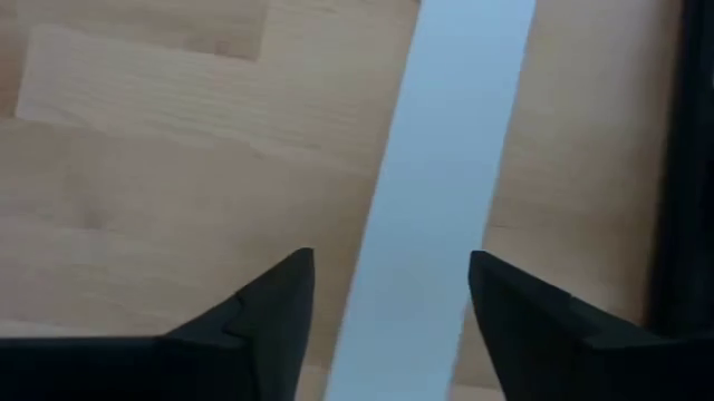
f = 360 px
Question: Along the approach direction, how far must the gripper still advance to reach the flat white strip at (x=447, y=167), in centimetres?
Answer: 6.4

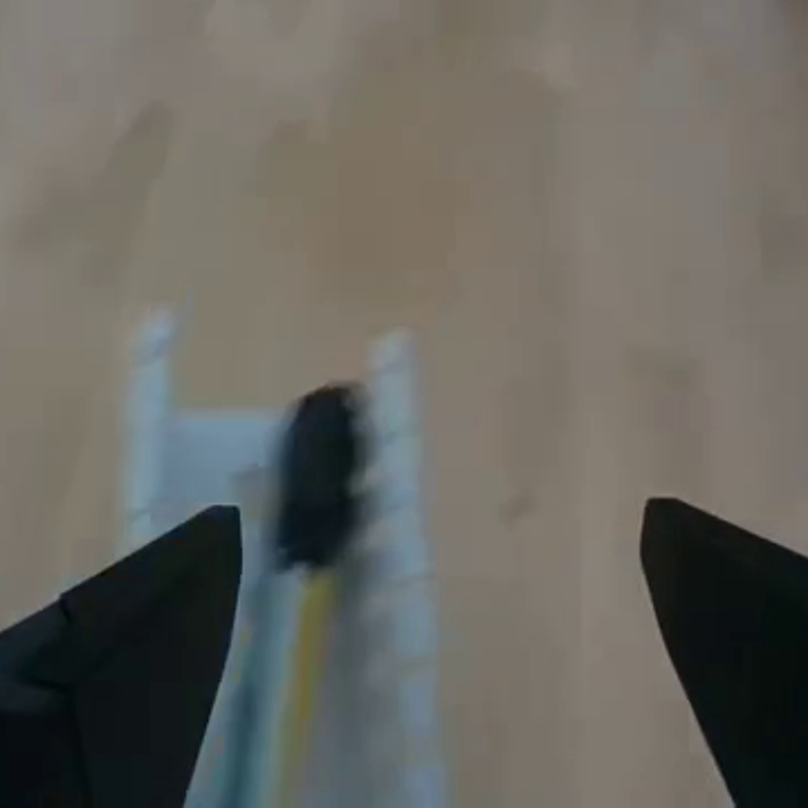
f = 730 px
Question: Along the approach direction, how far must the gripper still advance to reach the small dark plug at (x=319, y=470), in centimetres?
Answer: 5.9

